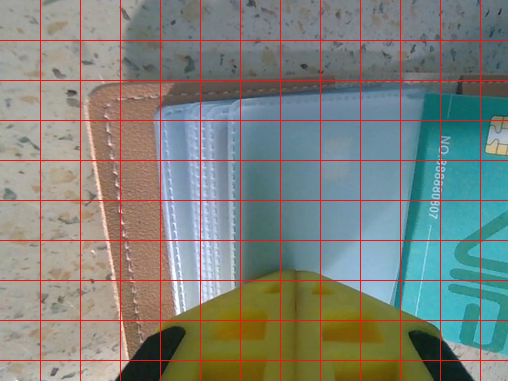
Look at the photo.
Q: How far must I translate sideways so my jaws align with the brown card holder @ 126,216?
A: left by 1.4 inches
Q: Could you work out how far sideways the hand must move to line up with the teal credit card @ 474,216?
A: right by 2.0 inches
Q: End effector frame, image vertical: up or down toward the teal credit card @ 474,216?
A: up
